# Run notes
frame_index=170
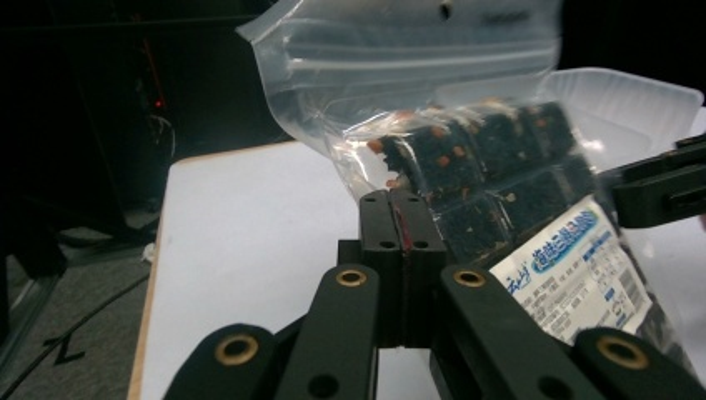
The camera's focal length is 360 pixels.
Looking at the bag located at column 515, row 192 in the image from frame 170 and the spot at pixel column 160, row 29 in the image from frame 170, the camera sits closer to the bag located at column 515, row 192 in the image from frame 170.
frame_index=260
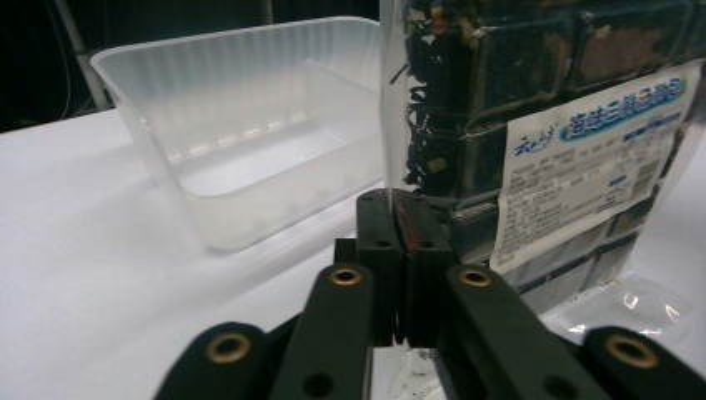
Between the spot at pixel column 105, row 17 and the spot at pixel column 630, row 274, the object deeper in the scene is the spot at pixel column 105, row 17.
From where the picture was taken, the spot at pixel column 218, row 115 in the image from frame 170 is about 1710 mm away.
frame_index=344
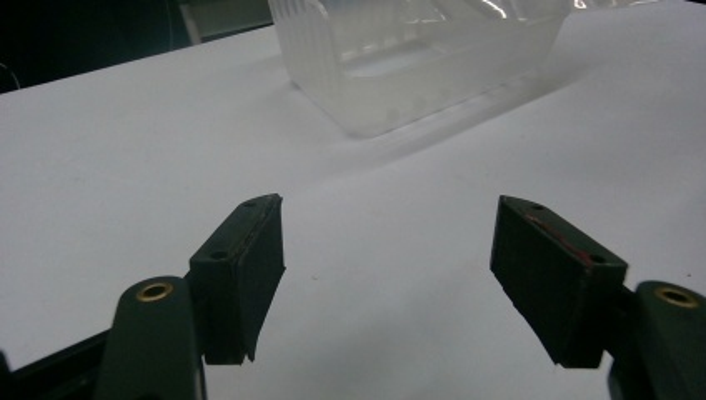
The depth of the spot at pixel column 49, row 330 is 167 mm.
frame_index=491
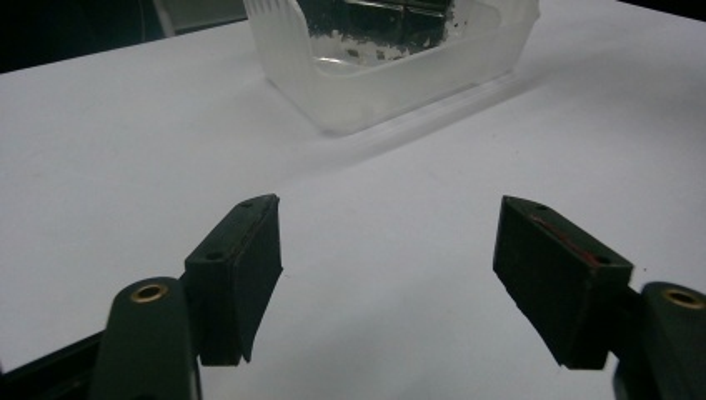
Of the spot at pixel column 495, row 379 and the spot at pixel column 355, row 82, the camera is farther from the spot at pixel column 355, row 82.
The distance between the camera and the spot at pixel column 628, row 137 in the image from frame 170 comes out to 383 mm.
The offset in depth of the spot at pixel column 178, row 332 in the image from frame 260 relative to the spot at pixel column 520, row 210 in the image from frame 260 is 59 mm.
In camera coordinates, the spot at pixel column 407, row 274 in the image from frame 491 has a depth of 185 mm.
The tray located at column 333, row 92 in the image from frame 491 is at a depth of 235 mm.
